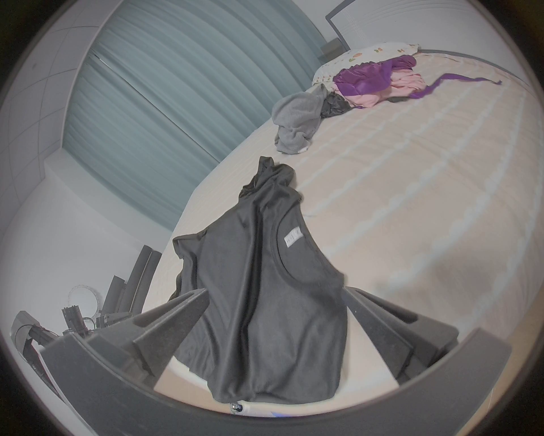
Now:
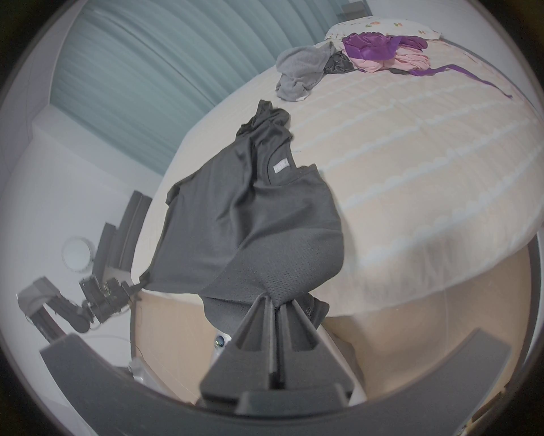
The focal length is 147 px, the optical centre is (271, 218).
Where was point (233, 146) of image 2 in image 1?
[236, 209]
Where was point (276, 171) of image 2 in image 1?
[288, 244]
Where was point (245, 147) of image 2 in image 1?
[249, 213]
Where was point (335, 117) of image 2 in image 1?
[347, 167]
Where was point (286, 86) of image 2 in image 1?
[285, 138]
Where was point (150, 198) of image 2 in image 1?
[159, 253]
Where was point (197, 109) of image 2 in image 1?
[202, 167]
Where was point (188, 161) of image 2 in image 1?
[193, 222]
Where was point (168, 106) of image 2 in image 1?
[175, 164]
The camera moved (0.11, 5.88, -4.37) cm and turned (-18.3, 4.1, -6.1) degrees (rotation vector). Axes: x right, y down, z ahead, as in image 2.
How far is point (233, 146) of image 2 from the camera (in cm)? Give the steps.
Same point in image 1: (236, 209)
Lens distortion: too large to triangulate
Depth by eye ≈ 40.3 cm
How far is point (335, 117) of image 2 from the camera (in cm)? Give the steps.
Same point in image 1: (347, 167)
Lens distortion: too large to triangulate
Depth by eye ≈ 25.1 cm
